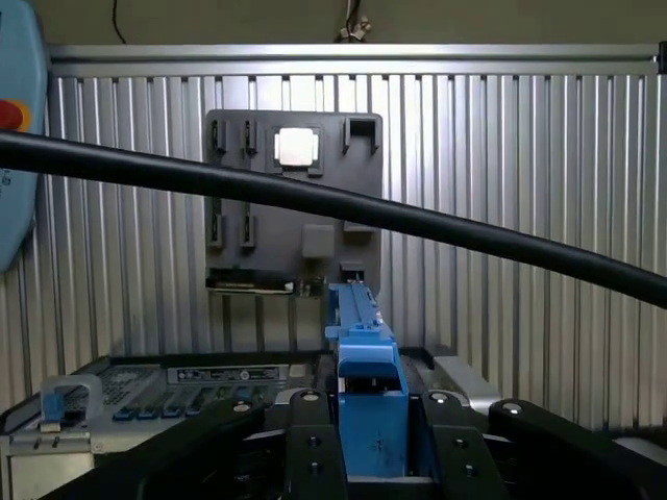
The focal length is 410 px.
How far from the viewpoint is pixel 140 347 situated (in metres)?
0.493

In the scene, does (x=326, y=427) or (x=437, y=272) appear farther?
(x=437, y=272)

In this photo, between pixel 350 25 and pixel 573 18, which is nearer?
pixel 350 25

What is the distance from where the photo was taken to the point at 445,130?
0.495m

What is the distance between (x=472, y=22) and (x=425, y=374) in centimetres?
130.4

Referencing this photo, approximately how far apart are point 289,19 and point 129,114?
101.0 centimetres

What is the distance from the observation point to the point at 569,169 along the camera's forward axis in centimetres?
50.7

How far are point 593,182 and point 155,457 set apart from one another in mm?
576

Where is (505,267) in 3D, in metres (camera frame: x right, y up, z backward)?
(0.215, -0.016, -0.509)

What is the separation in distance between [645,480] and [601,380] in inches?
21.44

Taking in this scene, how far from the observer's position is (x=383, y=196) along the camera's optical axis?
1.627ft

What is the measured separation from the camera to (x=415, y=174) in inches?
19.51

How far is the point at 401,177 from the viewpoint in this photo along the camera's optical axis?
19.51 inches

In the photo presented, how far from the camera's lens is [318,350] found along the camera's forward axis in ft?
1.636

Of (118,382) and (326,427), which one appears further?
(118,382)

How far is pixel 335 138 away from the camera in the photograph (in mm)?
479

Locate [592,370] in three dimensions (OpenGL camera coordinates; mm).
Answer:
(333, -149, -521)

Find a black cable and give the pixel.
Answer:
(314,204)
